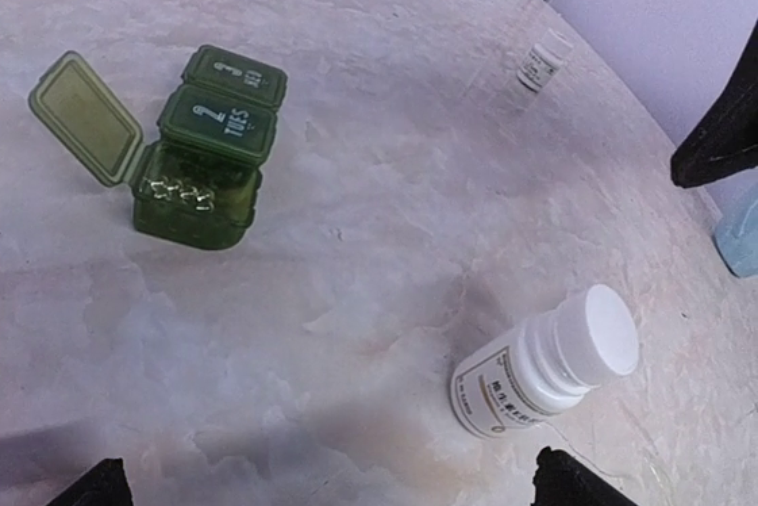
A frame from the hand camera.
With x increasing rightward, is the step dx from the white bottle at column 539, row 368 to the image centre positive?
No
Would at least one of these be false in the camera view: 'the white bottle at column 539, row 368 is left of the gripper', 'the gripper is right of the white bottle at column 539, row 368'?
Yes
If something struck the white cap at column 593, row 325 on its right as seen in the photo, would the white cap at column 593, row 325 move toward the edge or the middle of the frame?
The middle
